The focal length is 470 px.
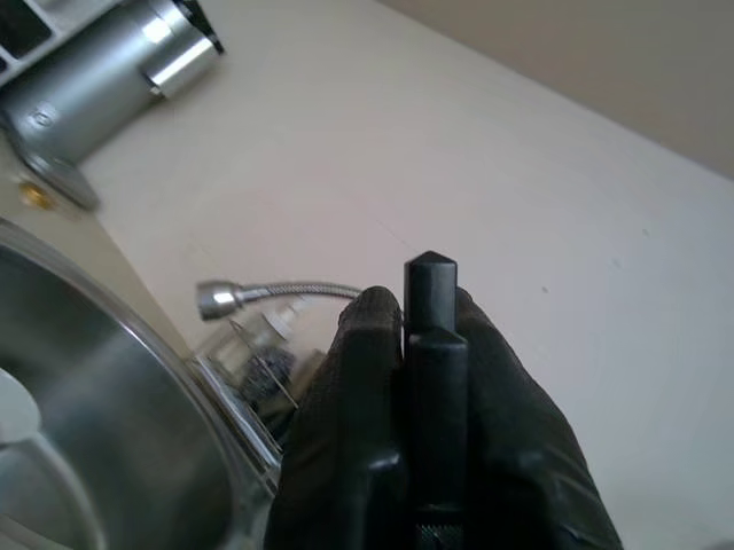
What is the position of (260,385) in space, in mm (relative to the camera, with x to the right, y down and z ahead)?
(-135, 150, 600)

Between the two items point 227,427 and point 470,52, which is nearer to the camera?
point 227,427

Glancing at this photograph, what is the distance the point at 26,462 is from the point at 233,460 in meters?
0.208

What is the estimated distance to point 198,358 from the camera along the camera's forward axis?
62.1cm

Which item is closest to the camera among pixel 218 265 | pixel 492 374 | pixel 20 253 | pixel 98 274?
pixel 492 374

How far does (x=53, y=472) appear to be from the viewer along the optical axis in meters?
0.505

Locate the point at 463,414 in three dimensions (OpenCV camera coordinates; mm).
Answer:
(13, 20, 63)

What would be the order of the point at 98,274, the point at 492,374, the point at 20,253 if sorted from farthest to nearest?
the point at 98,274
the point at 20,253
the point at 492,374

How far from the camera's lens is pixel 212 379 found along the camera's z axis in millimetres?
607

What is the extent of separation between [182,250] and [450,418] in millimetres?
801

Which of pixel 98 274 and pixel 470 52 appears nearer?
pixel 98 274

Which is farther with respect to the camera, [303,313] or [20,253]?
[303,313]

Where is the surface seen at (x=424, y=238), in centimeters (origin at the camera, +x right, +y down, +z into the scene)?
(9.0, -4.6, 71.8)

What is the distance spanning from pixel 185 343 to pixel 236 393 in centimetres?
14.6

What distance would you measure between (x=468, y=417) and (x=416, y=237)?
66.5 cm

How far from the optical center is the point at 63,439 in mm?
529

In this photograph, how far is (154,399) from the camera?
0.567m

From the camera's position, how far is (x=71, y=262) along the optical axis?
0.560 m

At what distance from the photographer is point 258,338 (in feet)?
2.125

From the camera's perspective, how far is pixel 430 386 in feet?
0.206

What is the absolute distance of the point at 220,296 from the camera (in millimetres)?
444

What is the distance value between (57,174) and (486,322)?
0.849 meters

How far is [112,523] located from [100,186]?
0.623 meters
